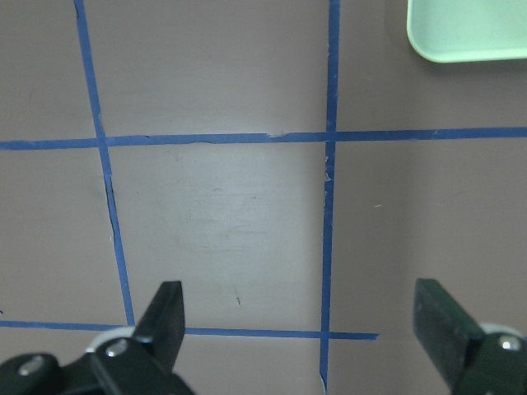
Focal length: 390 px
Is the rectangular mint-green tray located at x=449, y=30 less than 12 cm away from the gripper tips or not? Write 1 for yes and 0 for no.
0
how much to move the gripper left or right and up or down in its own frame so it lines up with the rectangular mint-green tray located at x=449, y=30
right: 14.0 cm, up: 14.4 cm
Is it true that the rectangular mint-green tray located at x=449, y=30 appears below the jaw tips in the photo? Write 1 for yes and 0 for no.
0
